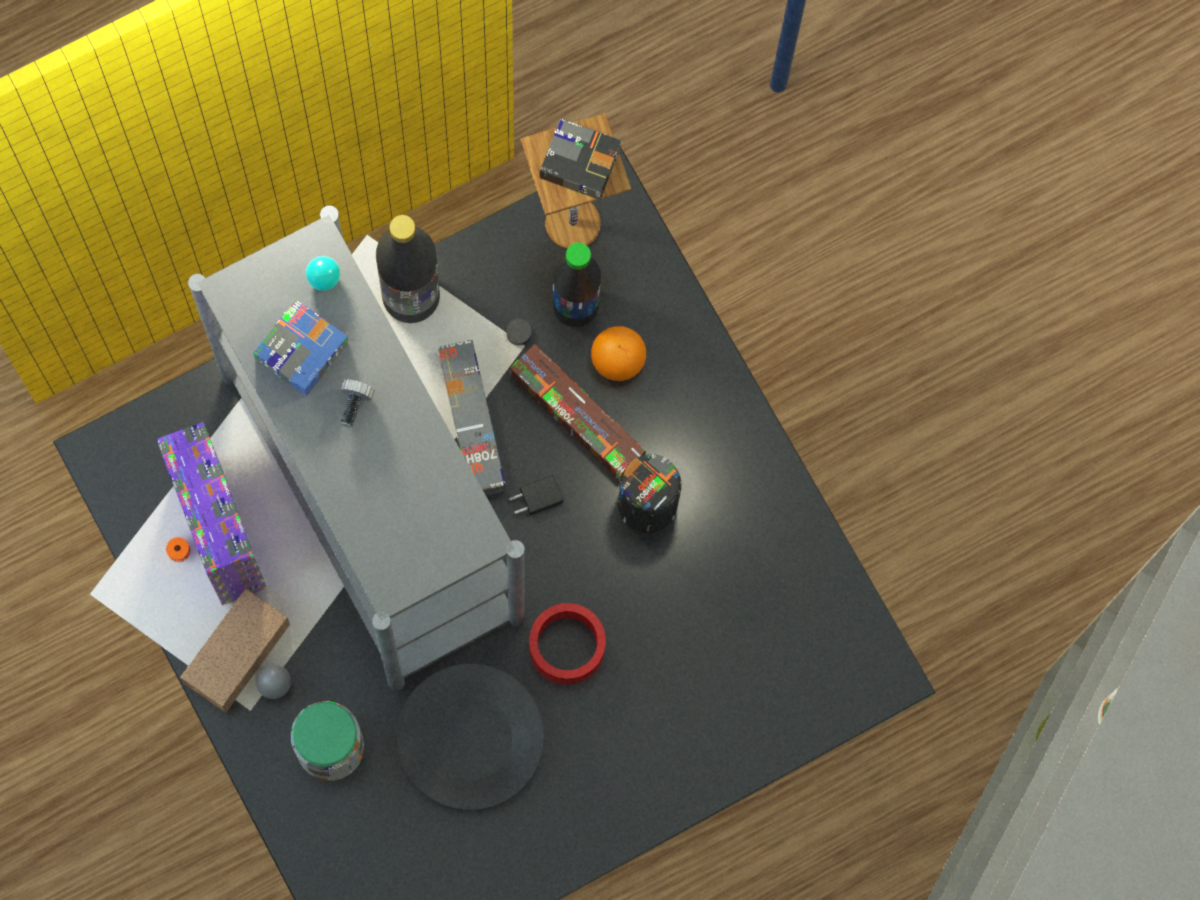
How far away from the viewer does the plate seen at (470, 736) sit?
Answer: About 4.16 m
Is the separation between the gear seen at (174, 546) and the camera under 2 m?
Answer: No
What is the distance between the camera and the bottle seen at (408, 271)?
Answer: About 4.08 m
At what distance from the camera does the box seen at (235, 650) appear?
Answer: About 4.13 m
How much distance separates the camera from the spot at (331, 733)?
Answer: About 4.03 m
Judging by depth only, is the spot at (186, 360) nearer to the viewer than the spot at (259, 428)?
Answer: No
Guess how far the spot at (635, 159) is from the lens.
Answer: About 5.30 m
